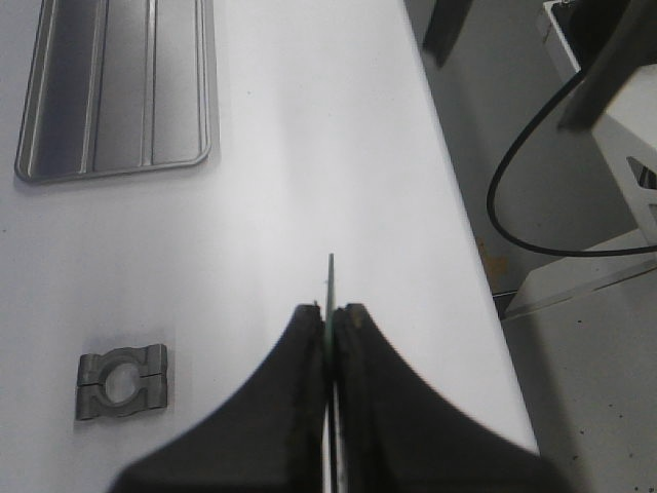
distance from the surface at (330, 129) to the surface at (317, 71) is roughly 5.9 cm
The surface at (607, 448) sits 60.9 cm from the camera.
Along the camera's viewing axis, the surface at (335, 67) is 41.9 cm out.
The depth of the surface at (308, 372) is 8.3 cm.
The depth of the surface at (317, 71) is 41.7 cm.
